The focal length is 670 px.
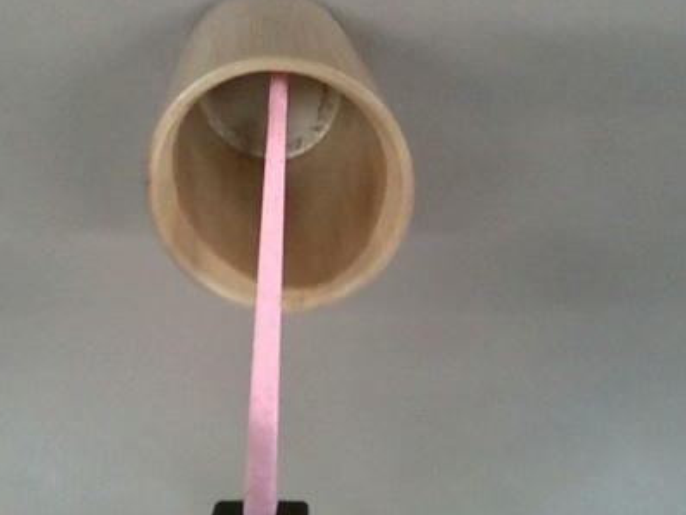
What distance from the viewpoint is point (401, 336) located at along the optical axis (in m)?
0.390

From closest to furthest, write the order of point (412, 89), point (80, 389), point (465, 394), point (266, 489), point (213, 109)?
point (266, 489)
point (213, 109)
point (412, 89)
point (80, 389)
point (465, 394)

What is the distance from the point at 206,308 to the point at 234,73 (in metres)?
0.198

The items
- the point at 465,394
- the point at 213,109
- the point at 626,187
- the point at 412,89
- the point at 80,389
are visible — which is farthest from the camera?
the point at 465,394

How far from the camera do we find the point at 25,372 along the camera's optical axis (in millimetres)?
379

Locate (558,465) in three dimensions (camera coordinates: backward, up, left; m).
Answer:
(-0.457, -0.143, -0.148)

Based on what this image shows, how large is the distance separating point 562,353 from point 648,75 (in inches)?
6.50

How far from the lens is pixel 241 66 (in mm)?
193

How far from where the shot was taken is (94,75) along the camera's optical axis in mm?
301

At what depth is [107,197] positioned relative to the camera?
13.02 inches

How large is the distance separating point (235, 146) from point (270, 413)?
0.165 meters

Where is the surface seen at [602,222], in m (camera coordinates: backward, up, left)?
(-0.365, 0.018, -0.138)

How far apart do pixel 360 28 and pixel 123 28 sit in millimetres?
104

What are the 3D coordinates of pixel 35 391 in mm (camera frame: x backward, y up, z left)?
(-386, -80, 184)

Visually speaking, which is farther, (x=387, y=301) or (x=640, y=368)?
(x=640, y=368)

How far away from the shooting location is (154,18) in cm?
29.2

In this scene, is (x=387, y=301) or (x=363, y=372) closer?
(x=387, y=301)

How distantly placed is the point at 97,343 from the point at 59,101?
0.139m

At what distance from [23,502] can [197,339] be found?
18.7cm

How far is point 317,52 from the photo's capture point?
0.210 meters

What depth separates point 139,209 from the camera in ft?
1.101

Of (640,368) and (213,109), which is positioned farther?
(640,368)

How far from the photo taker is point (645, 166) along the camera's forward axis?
13.81 inches
